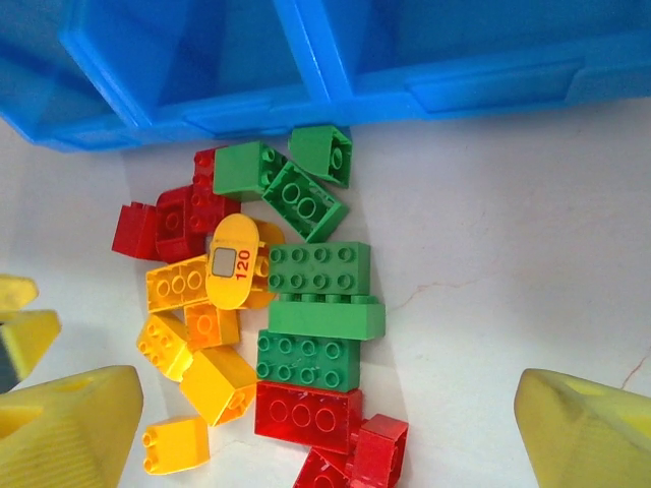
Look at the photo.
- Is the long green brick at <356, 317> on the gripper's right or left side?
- Right.
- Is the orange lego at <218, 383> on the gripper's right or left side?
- Left.
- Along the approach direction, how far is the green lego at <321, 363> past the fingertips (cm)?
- 11.0 centimetres.
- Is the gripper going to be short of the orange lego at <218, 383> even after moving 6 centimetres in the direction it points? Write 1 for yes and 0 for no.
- 1
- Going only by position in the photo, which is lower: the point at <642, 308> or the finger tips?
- The finger tips are lower in the photo.
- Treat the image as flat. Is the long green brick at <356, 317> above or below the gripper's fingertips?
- The long green brick at <356, 317> appears above the gripper's fingertips in the image.
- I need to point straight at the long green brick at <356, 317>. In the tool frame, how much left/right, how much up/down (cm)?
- Move the gripper 1.5 centimetres to the right and 6.1 centimetres down.
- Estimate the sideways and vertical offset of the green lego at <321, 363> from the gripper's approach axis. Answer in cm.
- To line the gripper up with the green lego at <321, 363> in its own frame, it should move 0.3 centimetres to the left and 9.7 centimetres down.
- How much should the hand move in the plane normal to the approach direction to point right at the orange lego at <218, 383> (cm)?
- The in-plane displacement from the gripper axis to the orange lego at <218, 383> amounts to 6.9 centimetres to the left and 12.1 centimetres down.
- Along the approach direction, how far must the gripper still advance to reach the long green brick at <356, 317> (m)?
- I'd say 0.107 metres.
